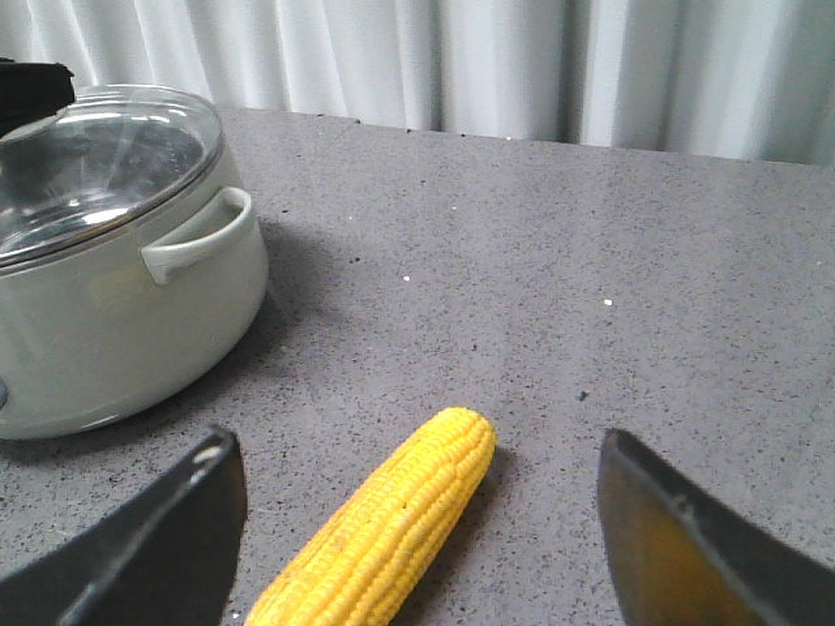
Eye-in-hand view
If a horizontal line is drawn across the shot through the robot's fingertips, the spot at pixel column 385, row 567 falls below it.
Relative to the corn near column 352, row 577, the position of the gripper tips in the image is higher.
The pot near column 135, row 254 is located 0.28 metres from the end effector's fingertips.
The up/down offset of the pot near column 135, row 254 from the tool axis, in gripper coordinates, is 0.03 metres down.
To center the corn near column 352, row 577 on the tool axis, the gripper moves 0.03 metres left and 0.13 metres down.
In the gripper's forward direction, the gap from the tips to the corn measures 0.11 metres.
